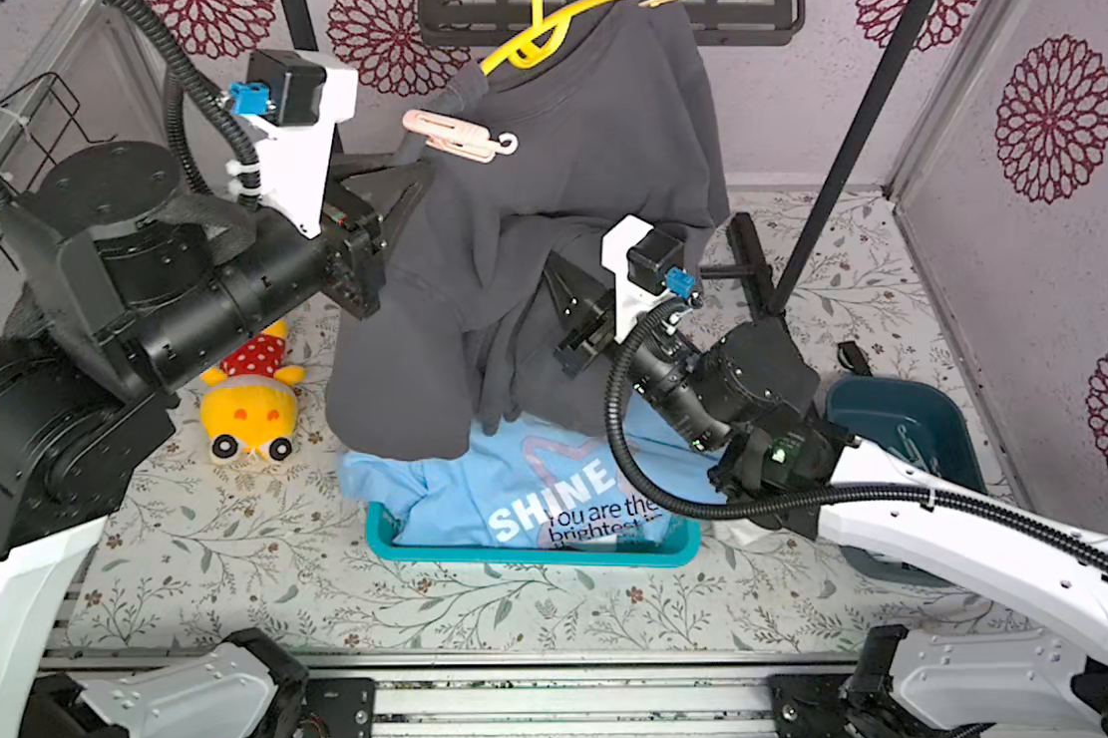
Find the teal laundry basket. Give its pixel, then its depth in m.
(679, 556), 0.763 m
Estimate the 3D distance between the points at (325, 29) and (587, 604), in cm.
82.6
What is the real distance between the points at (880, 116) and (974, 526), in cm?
45.0
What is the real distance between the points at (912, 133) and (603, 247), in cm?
92.8
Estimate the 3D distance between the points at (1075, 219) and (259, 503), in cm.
105.1
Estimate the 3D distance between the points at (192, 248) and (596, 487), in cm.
55.9
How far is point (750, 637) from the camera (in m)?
0.810
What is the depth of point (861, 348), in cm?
103.9
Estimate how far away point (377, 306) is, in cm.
43.0
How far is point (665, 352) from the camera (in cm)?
53.8
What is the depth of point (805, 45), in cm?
108.0
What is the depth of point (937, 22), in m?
1.053
